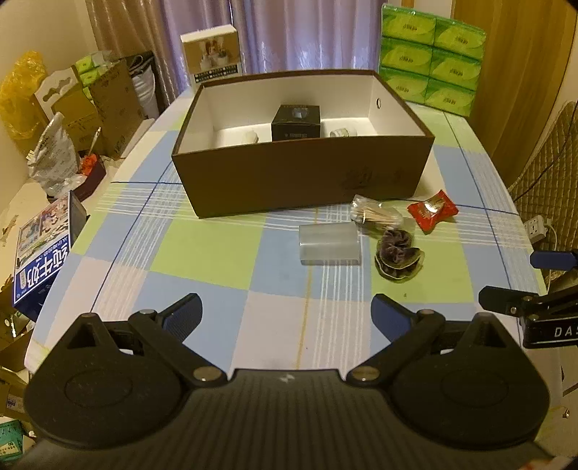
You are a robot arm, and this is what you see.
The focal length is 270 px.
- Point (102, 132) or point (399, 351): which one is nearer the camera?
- Should be point (399, 351).
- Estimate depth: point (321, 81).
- Approximately 46.4 cm.
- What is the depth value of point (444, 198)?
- The depth is 36.0 cm.
